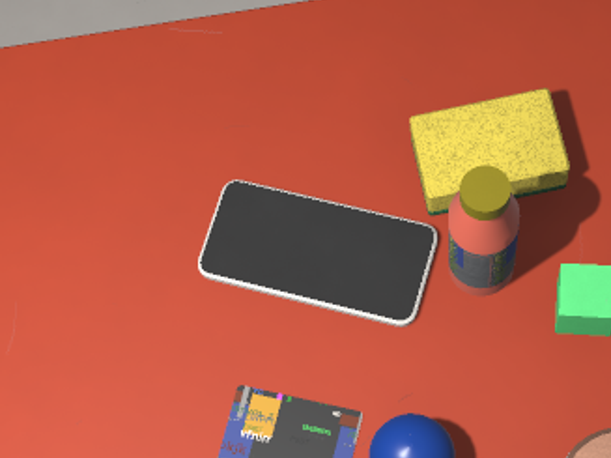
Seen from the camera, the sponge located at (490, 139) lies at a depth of 0.95 meters.
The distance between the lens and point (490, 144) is 0.95 meters.
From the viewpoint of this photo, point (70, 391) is 0.95 meters away.
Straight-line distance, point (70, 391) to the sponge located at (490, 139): 0.33 meters.
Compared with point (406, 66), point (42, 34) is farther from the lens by 0.78 meters.
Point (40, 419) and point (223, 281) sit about 0.15 meters from each other.
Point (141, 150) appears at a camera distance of 1.01 meters.
